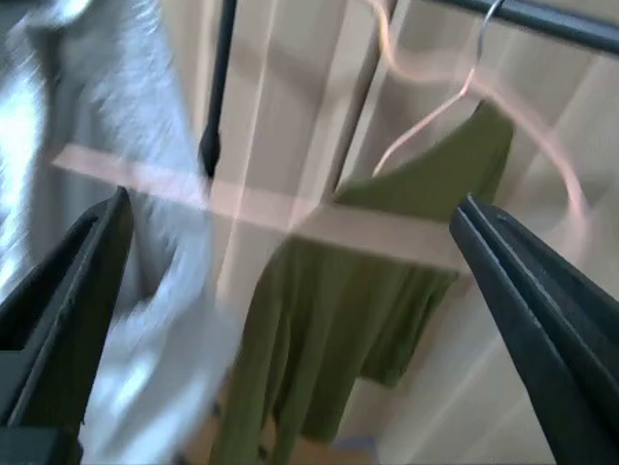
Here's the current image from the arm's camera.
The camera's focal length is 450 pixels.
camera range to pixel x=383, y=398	113.7 cm
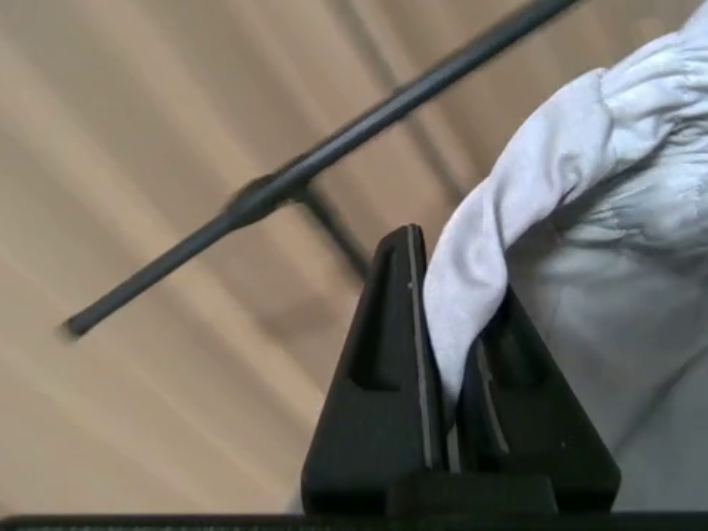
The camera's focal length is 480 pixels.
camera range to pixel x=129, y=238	77.4 cm
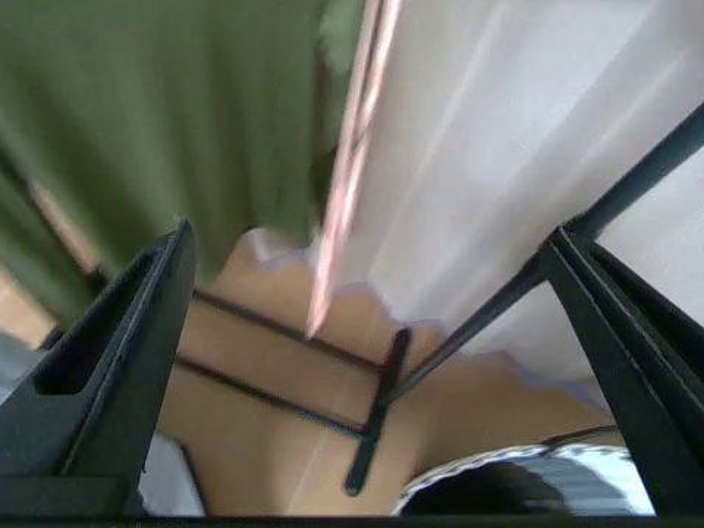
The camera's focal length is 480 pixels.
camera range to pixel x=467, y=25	58.2 cm
